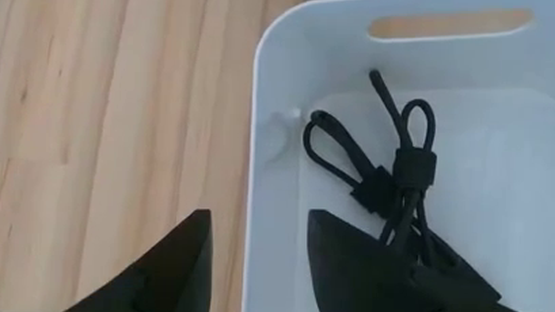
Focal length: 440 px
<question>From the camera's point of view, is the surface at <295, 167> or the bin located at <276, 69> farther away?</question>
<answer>The surface at <295, 167>.</answer>
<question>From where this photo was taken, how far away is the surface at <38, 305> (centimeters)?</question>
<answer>About 24.3 centimeters.</answer>
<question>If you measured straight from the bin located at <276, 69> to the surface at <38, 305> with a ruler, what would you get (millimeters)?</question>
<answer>About 197 millimeters.</answer>
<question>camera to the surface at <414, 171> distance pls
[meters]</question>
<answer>About 0.196 meters.</answer>
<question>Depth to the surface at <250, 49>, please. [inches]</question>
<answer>About 10.0 inches.</answer>
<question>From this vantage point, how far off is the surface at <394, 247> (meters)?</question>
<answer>About 0.198 meters.</answer>
